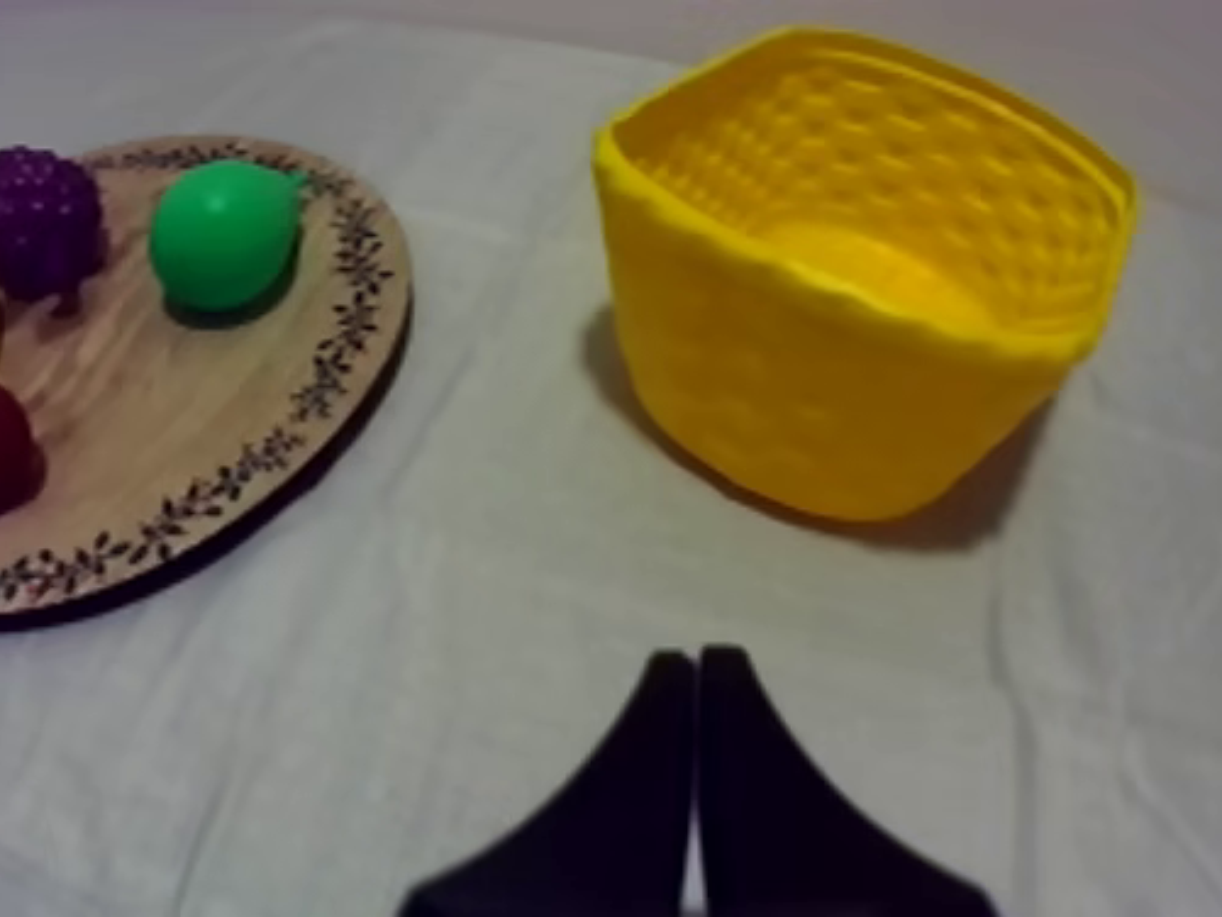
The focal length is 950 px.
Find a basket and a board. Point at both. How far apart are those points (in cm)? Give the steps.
Basket: at (862, 293), depth ≈ 26.1 cm
Board: at (254, 428), depth ≈ 31.4 cm
Offset across the image ≈ 21.3 cm
Depth offset = 31.4 - 26.1 = 5.3 cm
Straight-line distance = sqrt(offset across the image^2 + depth offset^2) = sqrt(21.3^2 + 5.3^2) = 21.9 cm
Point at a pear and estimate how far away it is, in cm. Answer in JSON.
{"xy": [220, 230], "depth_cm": 32.7}
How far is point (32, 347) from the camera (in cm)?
32.7
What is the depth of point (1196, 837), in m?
0.282
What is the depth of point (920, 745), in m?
0.292
